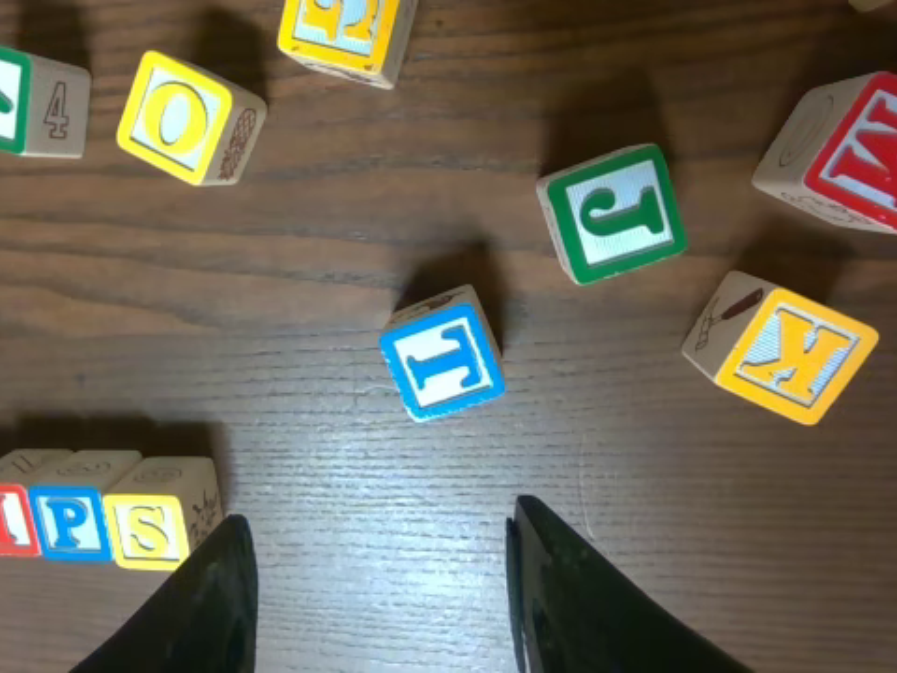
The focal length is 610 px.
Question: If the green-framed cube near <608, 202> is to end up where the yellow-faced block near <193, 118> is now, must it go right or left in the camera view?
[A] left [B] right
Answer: A

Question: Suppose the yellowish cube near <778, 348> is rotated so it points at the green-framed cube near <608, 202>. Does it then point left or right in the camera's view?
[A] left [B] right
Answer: A

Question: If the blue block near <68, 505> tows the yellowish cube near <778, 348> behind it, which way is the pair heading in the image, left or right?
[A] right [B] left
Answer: B

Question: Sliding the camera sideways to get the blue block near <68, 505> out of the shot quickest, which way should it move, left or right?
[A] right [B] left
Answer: A

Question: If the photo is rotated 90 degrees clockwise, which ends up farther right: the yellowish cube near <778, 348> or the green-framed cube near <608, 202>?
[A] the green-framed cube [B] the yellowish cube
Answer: A

